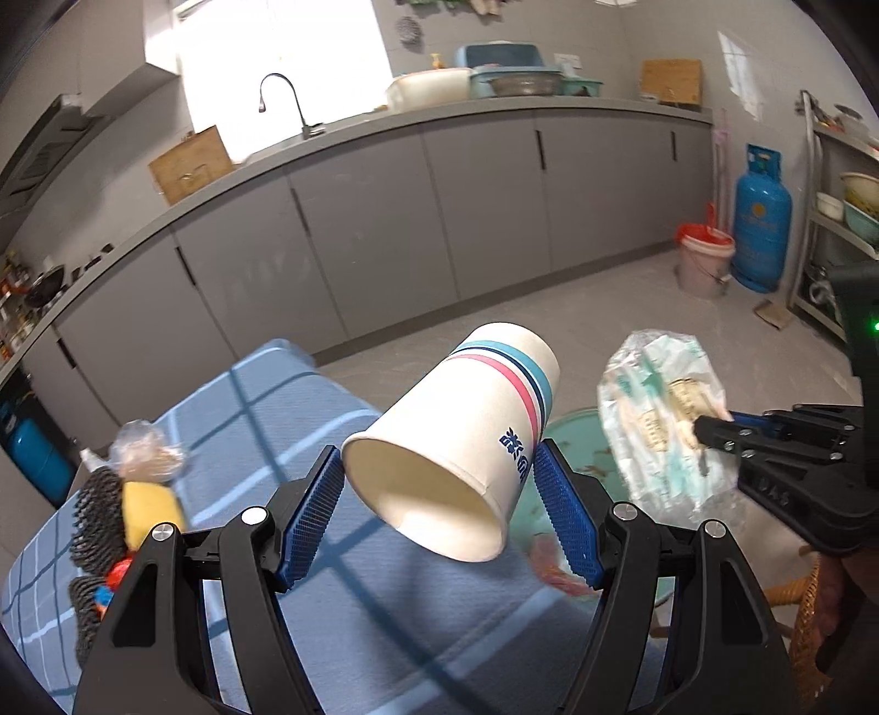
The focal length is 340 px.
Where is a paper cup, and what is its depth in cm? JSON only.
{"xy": [444, 462], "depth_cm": 8.6}
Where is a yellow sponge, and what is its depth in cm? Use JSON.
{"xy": [160, 500], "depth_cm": 20.4}
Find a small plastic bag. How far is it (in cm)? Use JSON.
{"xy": [657, 383], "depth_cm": 19.3}
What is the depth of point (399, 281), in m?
1.15
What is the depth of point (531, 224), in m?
1.16
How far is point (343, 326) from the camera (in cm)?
118.2
